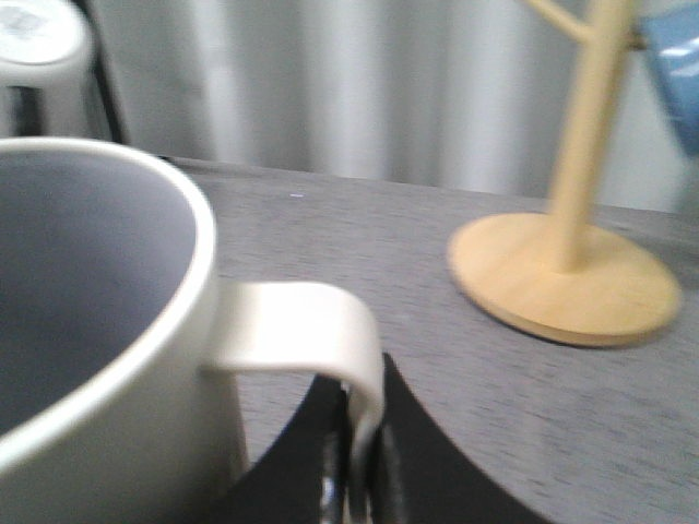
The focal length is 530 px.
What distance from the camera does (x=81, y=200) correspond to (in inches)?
3.84

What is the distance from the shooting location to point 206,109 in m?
0.51

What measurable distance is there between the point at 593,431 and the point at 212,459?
20.1 centimetres

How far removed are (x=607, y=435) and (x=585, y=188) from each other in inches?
5.24

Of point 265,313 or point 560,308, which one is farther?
point 560,308

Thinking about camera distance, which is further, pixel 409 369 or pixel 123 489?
pixel 409 369

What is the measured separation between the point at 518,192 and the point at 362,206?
0.446 ft

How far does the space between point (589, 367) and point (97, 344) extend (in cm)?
23.2

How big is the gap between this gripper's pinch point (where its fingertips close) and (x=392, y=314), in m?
0.19

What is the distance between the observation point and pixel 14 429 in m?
0.11

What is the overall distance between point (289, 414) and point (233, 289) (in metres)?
0.17

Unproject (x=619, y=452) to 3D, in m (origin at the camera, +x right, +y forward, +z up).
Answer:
(0.112, 0.227, -0.085)

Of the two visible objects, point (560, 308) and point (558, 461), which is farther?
point (560, 308)

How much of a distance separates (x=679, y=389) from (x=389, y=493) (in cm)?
24.2

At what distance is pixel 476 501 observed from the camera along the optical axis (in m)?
0.06

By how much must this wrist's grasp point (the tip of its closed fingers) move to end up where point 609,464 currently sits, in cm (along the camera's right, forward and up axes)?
(10.5, 10.5, -5.6)

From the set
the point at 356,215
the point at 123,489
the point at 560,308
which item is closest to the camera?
the point at 123,489

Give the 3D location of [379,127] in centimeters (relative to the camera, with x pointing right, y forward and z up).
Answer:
(2.3, 48.0, 11.1)

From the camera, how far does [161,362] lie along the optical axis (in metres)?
0.06

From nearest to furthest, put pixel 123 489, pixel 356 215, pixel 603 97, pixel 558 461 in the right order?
pixel 123 489 < pixel 558 461 < pixel 603 97 < pixel 356 215

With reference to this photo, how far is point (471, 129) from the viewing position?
1.482ft

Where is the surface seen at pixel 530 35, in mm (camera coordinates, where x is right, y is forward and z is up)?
(129, 395, 158)

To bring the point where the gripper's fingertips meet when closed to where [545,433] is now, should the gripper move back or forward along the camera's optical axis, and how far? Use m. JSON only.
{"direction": "forward", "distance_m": 0.118}

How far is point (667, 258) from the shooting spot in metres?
0.35

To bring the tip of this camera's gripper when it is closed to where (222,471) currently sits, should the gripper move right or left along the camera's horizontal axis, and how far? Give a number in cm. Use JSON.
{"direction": "left", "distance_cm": 2.4}

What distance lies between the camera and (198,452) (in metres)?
0.08

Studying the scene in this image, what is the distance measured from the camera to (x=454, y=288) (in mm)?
326
